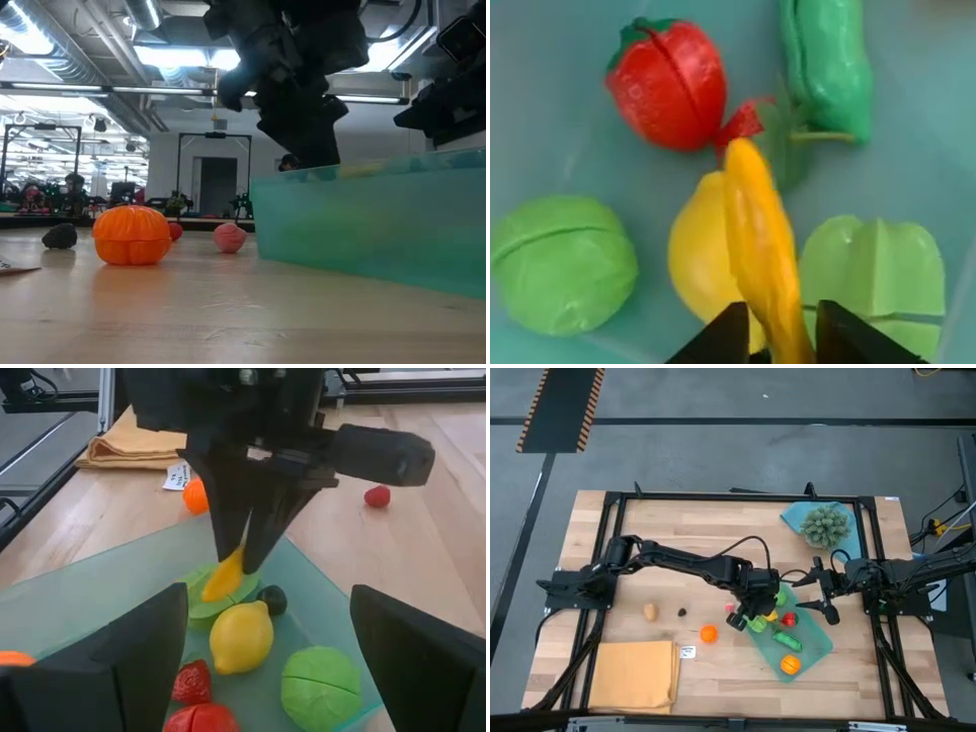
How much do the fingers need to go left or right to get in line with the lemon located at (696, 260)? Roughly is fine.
1 inch to the left.
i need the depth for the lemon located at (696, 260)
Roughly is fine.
6 inches.
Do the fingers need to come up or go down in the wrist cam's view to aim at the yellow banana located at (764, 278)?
Up.
